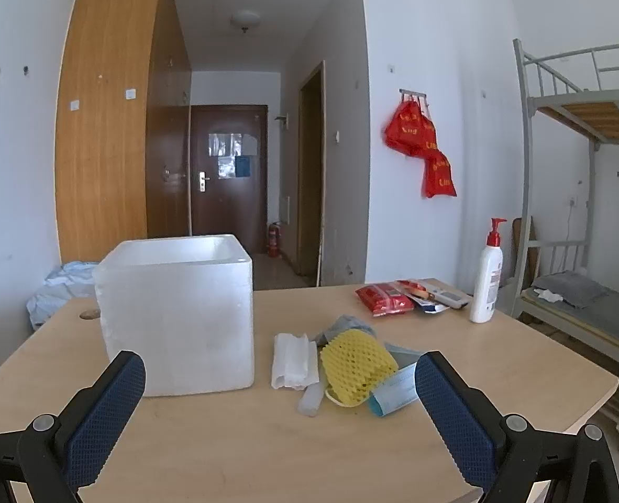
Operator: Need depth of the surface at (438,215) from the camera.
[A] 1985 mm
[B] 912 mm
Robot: [A] 1985 mm
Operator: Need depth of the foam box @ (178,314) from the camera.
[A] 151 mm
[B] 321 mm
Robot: [B] 321 mm
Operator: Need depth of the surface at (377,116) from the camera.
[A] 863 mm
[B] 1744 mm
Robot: [B] 1744 mm
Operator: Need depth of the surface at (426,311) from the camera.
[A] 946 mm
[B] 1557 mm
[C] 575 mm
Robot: [C] 575 mm
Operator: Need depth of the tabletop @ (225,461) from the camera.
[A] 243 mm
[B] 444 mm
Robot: [A] 243 mm
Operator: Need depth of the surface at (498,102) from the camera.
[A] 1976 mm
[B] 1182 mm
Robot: [A] 1976 mm
